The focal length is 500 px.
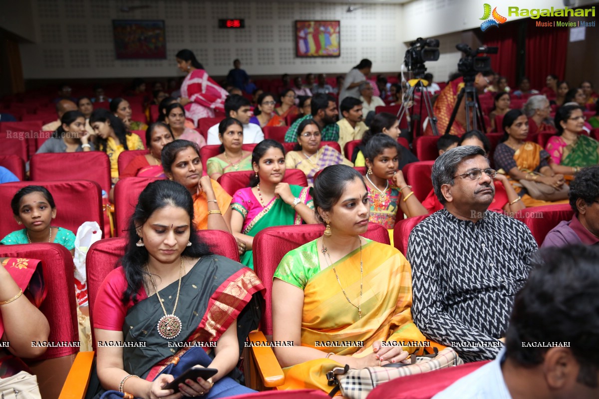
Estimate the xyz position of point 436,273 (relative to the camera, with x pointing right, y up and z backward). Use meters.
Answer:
(0.44, -0.24, -1.60)

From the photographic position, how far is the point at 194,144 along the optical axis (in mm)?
2574

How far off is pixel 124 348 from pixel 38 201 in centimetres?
107

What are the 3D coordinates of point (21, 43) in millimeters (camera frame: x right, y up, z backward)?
(-5587, 3142, -10109)

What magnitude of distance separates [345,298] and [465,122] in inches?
131

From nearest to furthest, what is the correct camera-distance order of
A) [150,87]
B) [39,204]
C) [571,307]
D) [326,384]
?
[571,307]
[326,384]
[39,204]
[150,87]

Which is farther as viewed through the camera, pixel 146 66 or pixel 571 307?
pixel 146 66

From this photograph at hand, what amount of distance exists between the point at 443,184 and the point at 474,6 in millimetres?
8335

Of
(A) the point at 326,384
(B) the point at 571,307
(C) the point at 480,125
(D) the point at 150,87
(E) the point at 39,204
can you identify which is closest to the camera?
(B) the point at 571,307

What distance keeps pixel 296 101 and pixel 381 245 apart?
7049 mm

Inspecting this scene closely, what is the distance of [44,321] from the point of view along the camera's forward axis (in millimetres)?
1466

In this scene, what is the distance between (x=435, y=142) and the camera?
3.63m

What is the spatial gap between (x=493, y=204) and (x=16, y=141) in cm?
346

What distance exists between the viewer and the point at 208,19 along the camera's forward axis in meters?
10.9

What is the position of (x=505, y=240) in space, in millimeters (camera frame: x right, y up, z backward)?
(684, -135, -1668)

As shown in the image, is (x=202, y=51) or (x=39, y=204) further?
(x=202, y=51)

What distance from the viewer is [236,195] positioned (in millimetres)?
2428

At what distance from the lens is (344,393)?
1.22 metres

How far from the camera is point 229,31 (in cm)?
1106

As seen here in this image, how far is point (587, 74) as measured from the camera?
875 centimetres

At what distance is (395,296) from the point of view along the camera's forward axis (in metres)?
1.58

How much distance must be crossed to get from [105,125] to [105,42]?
25.2ft
